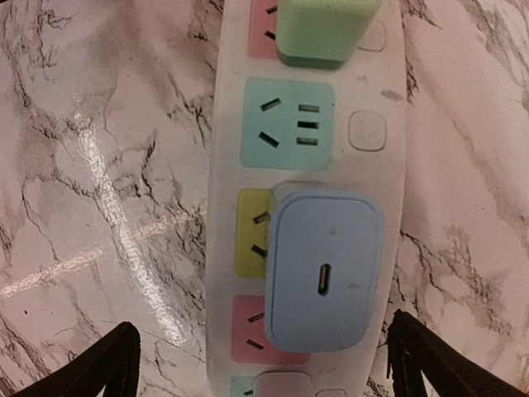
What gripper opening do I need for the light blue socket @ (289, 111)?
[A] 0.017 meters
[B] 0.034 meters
B
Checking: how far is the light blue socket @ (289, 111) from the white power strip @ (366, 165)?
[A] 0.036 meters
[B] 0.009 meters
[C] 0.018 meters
A
